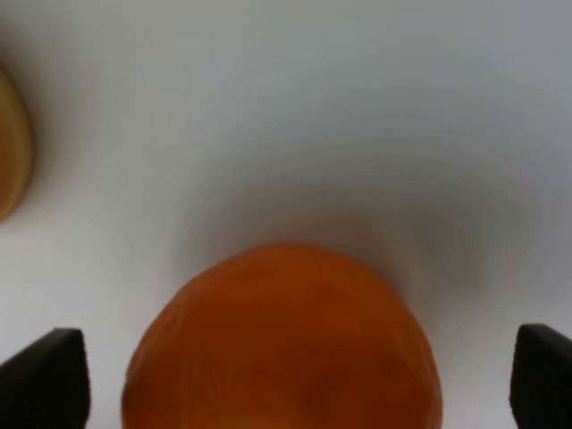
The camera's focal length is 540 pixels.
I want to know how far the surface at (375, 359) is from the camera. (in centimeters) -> 11.8 centimeters.
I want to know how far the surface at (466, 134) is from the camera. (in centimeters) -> 15.0 centimeters.
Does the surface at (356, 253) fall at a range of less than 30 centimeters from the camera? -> Yes.
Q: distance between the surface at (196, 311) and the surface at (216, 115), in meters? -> 0.060 meters.
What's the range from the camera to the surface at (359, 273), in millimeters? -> 140 millimeters.
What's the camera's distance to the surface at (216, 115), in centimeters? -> 15.6 centimeters.
